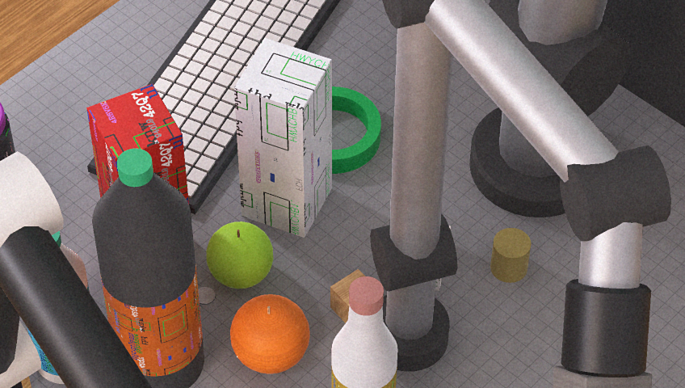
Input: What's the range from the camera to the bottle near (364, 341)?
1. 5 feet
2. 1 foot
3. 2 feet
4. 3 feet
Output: 1.
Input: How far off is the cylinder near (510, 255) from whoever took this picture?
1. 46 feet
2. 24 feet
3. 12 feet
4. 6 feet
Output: 4.
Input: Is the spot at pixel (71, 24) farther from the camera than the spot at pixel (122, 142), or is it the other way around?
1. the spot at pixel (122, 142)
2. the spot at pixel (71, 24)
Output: 2.
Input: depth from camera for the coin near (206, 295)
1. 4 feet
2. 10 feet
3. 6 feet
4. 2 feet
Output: 3.
